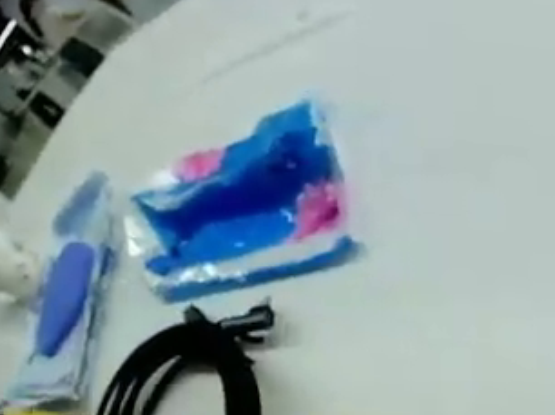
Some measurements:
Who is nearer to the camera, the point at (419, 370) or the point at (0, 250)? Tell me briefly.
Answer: The point at (419, 370) is in front.
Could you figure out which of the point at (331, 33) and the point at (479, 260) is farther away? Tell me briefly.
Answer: The point at (331, 33) is the farther one.
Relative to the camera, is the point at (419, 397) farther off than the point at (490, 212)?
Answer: No.
